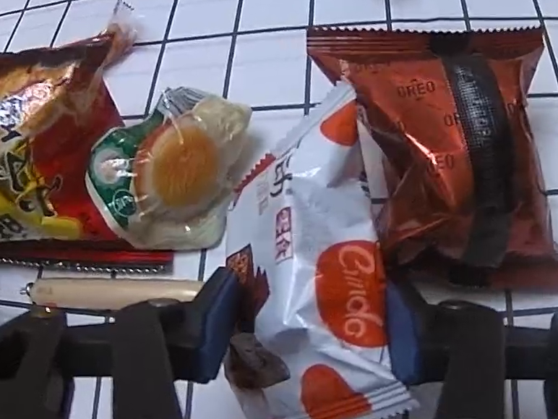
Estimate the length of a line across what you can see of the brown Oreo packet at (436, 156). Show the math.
Actual size ≈ 8.5 cm
Edge pixels: (424, 31), (449, 281)
Size in pixels = √((449 − 424)² + (281 − 31)²) = 251 px
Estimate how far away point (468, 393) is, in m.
0.07
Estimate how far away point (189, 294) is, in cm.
18.8
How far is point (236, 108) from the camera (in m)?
0.21
